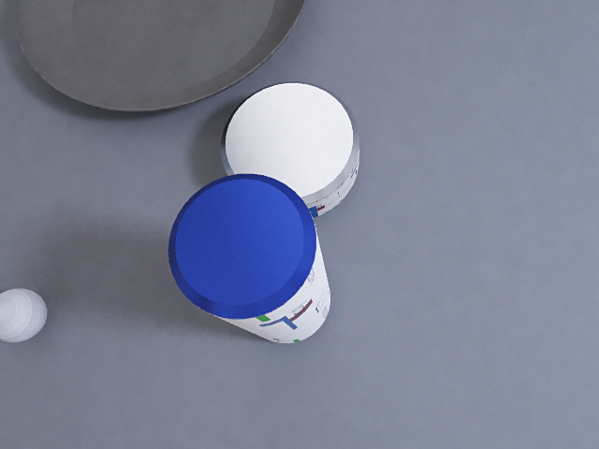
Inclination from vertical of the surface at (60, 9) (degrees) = 61
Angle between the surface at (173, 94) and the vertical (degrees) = 63
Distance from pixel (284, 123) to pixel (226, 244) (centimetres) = 14
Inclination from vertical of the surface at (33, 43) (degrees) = 44
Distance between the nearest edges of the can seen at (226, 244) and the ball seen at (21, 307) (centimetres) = 12
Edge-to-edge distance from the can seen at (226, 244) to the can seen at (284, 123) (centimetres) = 2
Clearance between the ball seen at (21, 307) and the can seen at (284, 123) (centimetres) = 14
